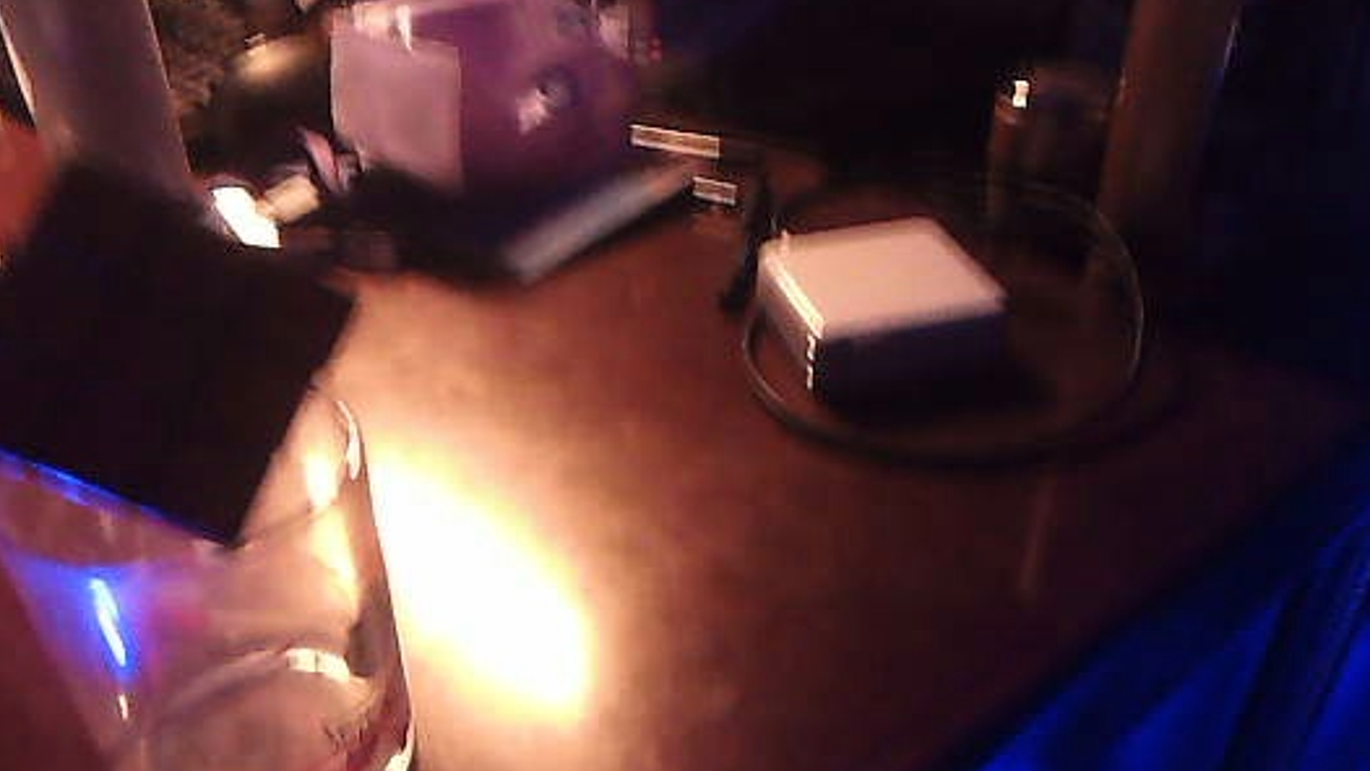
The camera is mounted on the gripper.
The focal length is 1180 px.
Which way should I push the cup to get it closer to the white power adapter: left or right, from the camera's view?
Answer:
right
Which would a tape measure from the camera show a smaller reading for, the white power adapter or the cup?
Answer:
the cup
For which would a laser rangefinder at the camera measure a longer light flight time: the cup or the white power adapter?
Answer:
the white power adapter
If a divider is placed between the cup and the white power adapter, on which side of it in the image does the cup end up, right or left?
Answer:
left
